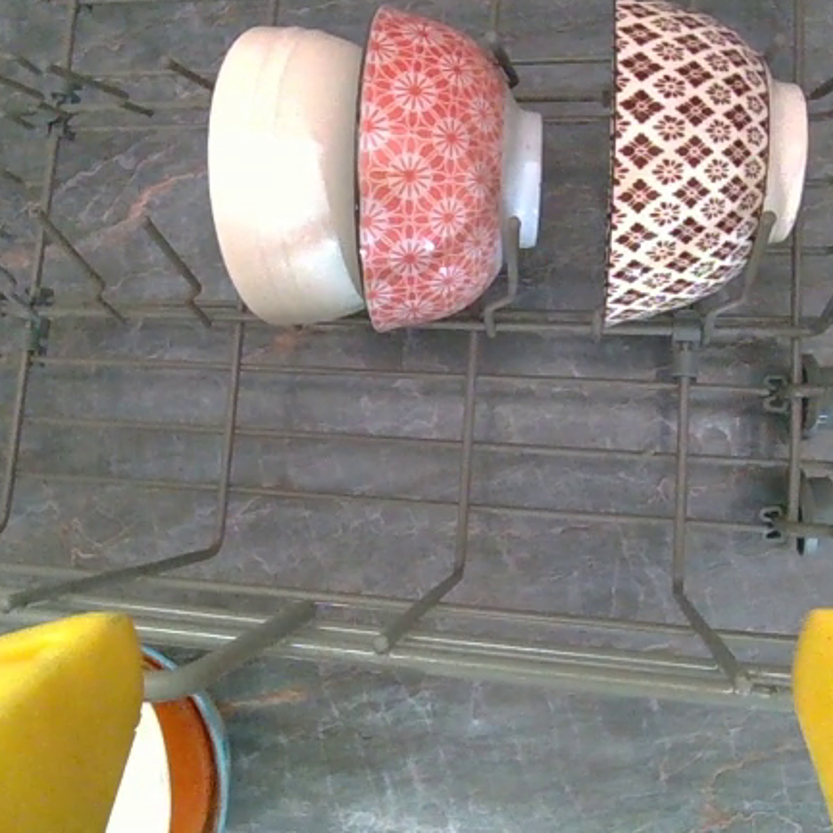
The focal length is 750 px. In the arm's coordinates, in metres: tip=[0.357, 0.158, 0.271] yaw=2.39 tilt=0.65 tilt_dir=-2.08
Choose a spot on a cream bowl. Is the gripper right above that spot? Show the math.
Cream bowl: at (279, 170)
Where the gripper would land: (567, 538)
Error right in the picture: about -0.082 m
Error up in the picture: about 0.122 m
Picture right, in the arm's axes = (cos(yaw), sin(yaw)) = (cos(2.39), sin(2.39)) = (-0.731, 0.683)
Picture up, in the arm's axes = (-sin(yaw), cos(yaw)) = (-0.683, -0.731)
Move = error right * picture right + error up * picture up = -0.082 * (-0.731, 0.683) + 0.122 * (-0.683, -0.731) = (-0.023, -0.145) m
Target = tip + move = (0.357, 0.158) + (-0.023, -0.145) = (0.334, 0.013) m
Length of the move = sqrt((-0.023)^2 + (-0.145)^2) = 0.147 m
Lined up (within 0.02 m)? 0.147 >= 0.02, so no
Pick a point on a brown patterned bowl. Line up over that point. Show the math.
Brown patterned bowl: at (687, 160)
Where the gripper would land: (567, 538)
Error right in the picture: about 0.044 m
Error up in the picture: about 0.112 m
Picture right, in the arm's axes = (cos(yaw), sin(yaw)) = (cos(2.39), sin(2.39)) = (-0.731, 0.683)
Picture up, in the arm's axes = (-sin(yaw), cos(yaw)) = (-0.683, -0.731)
Move = error right * picture right + error up * picture up = 0.044 * (-0.731, 0.683) + 0.112 * (-0.683, -0.731) = (-0.109, -0.052) m
Target = tip + move = (0.357, 0.158) + (-0.109, -0.052) = (0.248, 0.106) m
Length of the move = sqrt((-0.109)^2 + (-0.052)^2) = 0.121 m
Lined up already (within 0.02 m)? 0.121 >= 0.02, so no
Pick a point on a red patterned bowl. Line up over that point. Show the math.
Red patterned bowl: at (428, 170)
Where the gripper would land: (567, 538)
Error right in the picture: about -0.032 m
Error up in the picture: about 0.115 m
Picture right, in the arm's axes = (cos(yaw), sin(yaw)) = (cos(2.39), sin(2.39)) = (-0.731, 0.683)
Picture up, in the arm's axes = (-sin(yaw), cos(yaw)) = (-0.683, -0.731)
Move = error right * picture right + error up * picture up = -0.032 * (-0.731, 0.683) + 0.115 * (-0.683, -0.731) = (-0.055, -0.106) m
Target = tip + move = (0.357, 0.158) + (-0.055, -0.106) = (0.302, 0.052) m
Length of the move = sqrt((-0.055)^2 + (-0.106)^2) = 0.119 m
Lined up already (within 0.02 m)? 0.119 >= 0.02, so no
